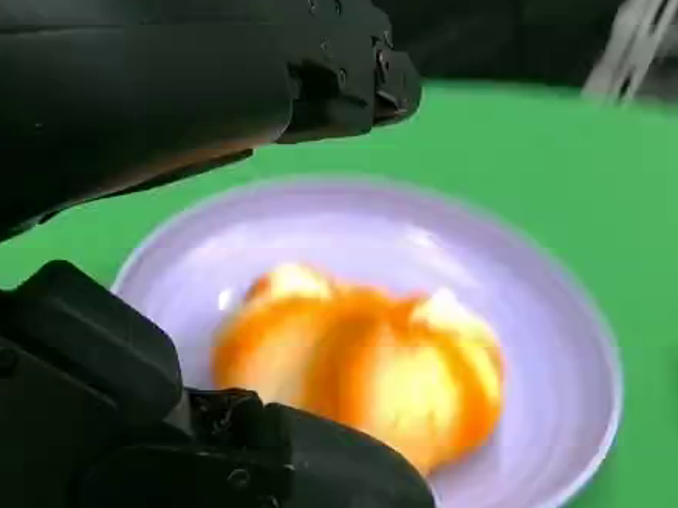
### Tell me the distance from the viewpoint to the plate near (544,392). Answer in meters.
0.244 meters.

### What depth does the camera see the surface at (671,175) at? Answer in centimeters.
42.3 centimeters.

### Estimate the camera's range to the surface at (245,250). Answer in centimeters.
28.9 centimeters.

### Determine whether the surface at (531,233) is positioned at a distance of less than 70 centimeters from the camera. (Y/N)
Y.

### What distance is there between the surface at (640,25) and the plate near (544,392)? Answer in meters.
0.891 meters.

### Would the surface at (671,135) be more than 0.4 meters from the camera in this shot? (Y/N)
Y.

